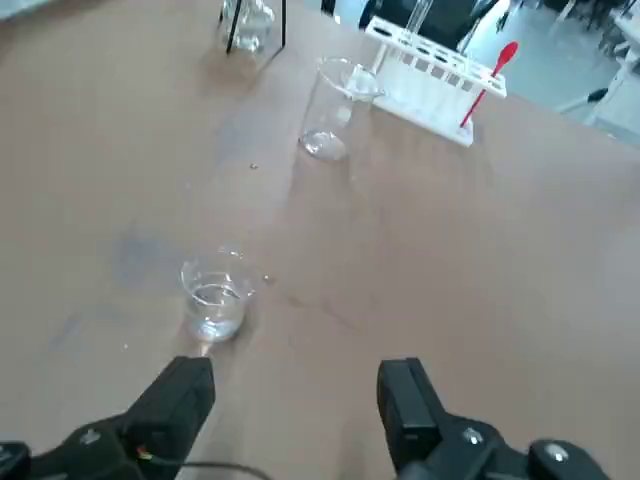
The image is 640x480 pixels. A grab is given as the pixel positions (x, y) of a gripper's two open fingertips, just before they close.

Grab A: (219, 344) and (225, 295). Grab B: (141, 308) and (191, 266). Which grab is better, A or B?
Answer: A

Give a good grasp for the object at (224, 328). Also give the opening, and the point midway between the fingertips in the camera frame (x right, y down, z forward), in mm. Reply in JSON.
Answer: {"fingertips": [[163, 307], [261, 321]], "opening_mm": 76, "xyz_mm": [-86, 56, 304]}

